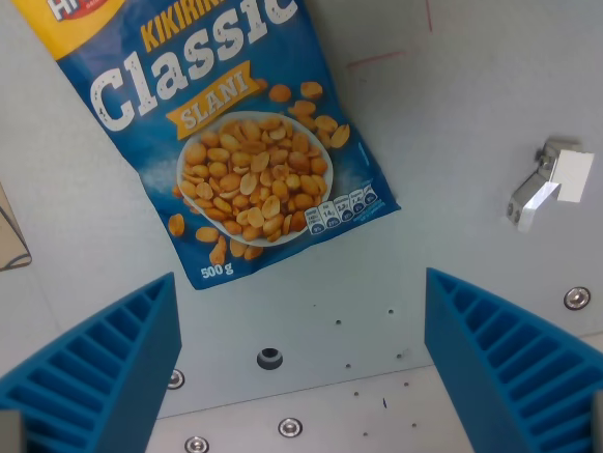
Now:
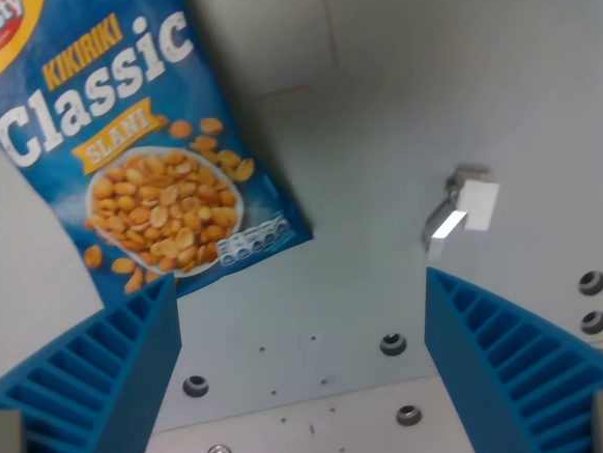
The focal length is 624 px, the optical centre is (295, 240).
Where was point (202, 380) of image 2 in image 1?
[275, 353]
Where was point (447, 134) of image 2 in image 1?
[542, 101]
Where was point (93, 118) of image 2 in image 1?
[190, 82]
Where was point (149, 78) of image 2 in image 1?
[251, 40]
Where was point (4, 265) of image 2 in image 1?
[84, 234]
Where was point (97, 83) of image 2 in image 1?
[196, 45]
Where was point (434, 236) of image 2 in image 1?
[526, 207]
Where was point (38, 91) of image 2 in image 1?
[135, 53]
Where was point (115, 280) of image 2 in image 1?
[199, 249]
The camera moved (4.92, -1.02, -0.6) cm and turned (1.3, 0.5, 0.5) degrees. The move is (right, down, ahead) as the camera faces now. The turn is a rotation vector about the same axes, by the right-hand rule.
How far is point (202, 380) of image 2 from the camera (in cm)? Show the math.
In image 1: (275, 353)
Lens distortion: small
Without the rotation = (275, 353) rotated by (-1.3, -0.5, -0.5) degrees = (271, 368)
Shift in x = 271 - 202 = 69 px
Pixels from centre = 271 - 295 = -24 px
Depth = (focal length * move right - pixels from centre * move ahead) / shift = (624 * 4.92 - (-24) * (-0.6)) / 69 = (3070.08 - 14.4) / 69 = 3055.68 / 69 = 44.3 cm
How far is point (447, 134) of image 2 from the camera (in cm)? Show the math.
In image 1: (542, 101)
Lens distortion: small
Without the rotation = (542, 101) rotated by (-1.3, -0.5, -0.5) degrees = (533, 114)
Shift in x = 533 - 447 = 86 px
Pixels from centre = 533 - 295 = 238 px
Depth = (focal length * move right - pixels from centre * move ahead) / shift = (624 * 4.92 - 238 * (-0.6)) / 86 = (3070.08 - (-142.8)) / 86 = 3212.88 / 86 = 37.4 cm
